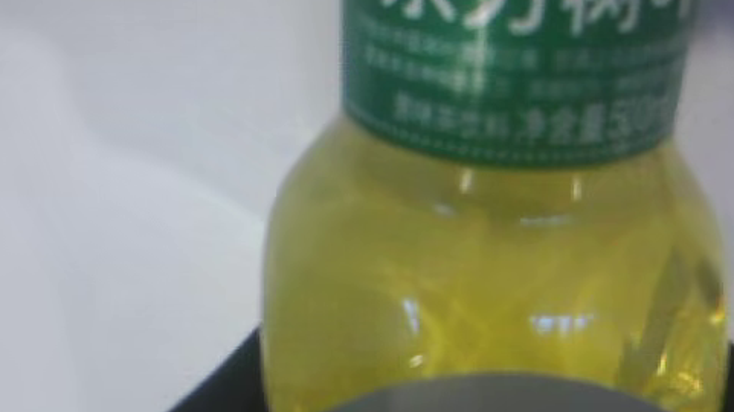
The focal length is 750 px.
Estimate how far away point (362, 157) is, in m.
0.136
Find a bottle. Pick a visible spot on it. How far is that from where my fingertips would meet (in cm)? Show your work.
Where the fingertips would meet: at (486, 344), depth: about 12.0 cm
Bottle: at (435, 409), depth: about 7.7 cm
Ahead = object depth - fingertip depth = 7.7 - 12.0 = -4.3 cm
Right of the fingertips: about -0.6 cm
Down from the fingertips: about -0.5 cm
Straight-line distance = sqrt(ahead^2 + right^2 + down^2) = sqrt((-4.3)^2 + (-0.6)^2 + (-0.5)^2) = 4.4 cm
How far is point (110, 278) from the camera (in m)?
0.151
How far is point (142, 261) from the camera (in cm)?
14.9
